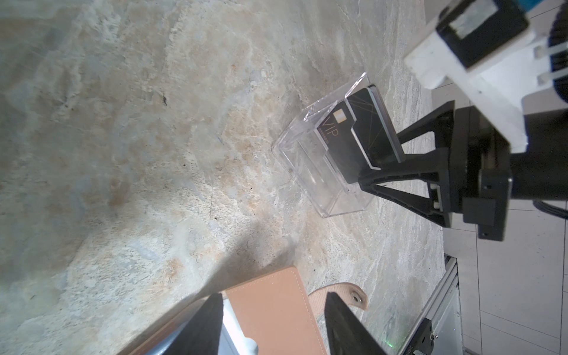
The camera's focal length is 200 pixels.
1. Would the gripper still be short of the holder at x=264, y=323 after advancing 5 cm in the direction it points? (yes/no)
no
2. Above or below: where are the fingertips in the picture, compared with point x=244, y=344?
The fingertips appear above point x=244, y=344 in the picture.
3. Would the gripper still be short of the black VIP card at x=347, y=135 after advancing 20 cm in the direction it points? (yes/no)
no
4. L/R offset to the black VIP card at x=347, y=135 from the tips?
Maybe 2.6 in right.
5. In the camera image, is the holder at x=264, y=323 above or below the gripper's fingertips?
The holder at x=264, y=323 appears below the gripper's fingertips in the camera image.
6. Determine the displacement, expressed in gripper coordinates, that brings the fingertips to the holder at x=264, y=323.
Move the gripper 0.4 in left, 3.3 in down and 1.5 in forward.
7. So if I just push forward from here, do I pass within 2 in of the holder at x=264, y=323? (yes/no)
no
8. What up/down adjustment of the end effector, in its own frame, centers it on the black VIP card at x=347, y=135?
Move the gripper 1.8 in up.
